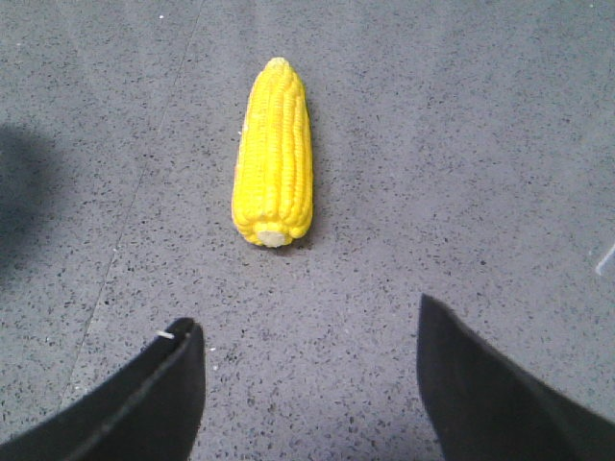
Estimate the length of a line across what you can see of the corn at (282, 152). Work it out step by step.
Actual span: about 4.8 cm
Edges: (238, 152), (310, 152)
Span in the image = 310 - 238 = 72 px
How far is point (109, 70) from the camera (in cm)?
42.0
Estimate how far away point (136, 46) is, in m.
0.445
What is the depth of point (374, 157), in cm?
36.5
